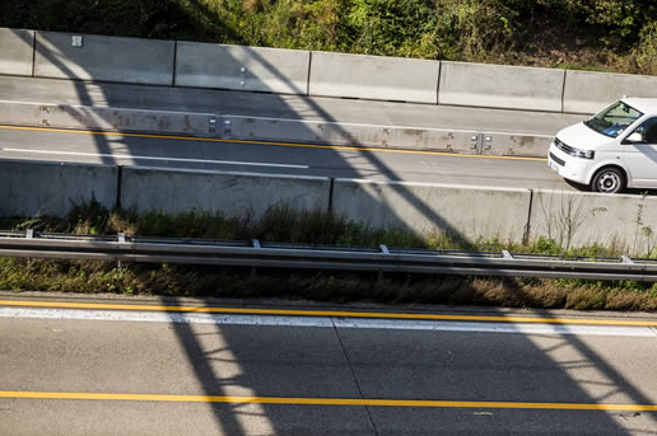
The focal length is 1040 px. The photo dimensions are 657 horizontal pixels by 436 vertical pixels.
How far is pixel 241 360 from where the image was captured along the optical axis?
1151 centimetres

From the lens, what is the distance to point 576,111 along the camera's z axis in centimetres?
2826

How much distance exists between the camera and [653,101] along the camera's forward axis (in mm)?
20228

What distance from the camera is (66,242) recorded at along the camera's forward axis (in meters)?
13.2

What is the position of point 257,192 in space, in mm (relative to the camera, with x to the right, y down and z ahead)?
(-1032, -372, 15312)

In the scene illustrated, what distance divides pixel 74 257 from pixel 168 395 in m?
3.35

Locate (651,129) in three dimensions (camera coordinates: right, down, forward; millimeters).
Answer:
(6154, -1700, 19727)

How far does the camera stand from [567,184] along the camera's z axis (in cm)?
2144

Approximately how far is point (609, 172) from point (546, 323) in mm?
7329

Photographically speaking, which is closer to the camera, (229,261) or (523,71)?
(229,261)

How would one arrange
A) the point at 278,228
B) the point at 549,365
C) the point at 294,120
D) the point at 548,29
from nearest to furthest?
the point at 549,365
the point at 278,228
the point at 294,120
the point at 548,29

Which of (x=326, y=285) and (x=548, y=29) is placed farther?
(x=548, y=29)

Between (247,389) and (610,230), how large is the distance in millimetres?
7276

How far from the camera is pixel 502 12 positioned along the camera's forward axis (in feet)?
109

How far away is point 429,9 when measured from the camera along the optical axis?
3265 centimetres

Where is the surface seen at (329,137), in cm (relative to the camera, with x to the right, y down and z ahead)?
(2, -180, 2339)

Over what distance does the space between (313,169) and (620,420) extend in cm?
1104

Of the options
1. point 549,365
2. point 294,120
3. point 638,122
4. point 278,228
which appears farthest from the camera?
point 294,120

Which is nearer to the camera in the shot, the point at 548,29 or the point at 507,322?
the point at 507,322

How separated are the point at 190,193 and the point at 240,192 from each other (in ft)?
2.36

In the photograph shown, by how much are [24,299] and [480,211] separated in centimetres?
669

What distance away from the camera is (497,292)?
550 inches

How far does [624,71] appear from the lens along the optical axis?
107 feet
